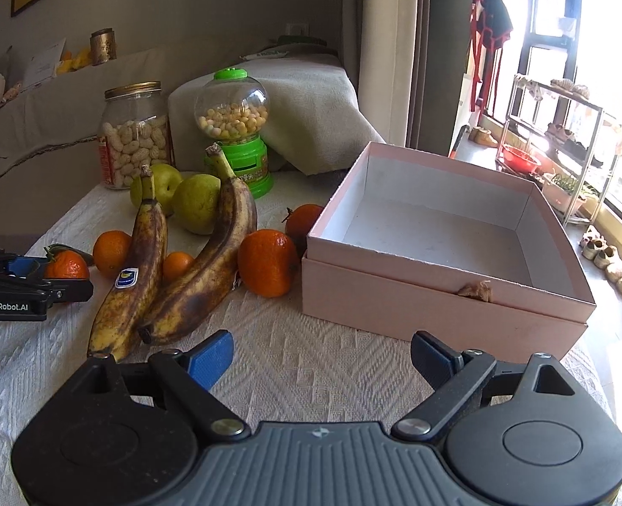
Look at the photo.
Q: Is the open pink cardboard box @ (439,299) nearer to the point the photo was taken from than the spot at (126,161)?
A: Yes.
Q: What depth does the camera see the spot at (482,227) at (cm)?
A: 31.4
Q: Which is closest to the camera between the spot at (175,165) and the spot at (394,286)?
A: spot at (394,286)
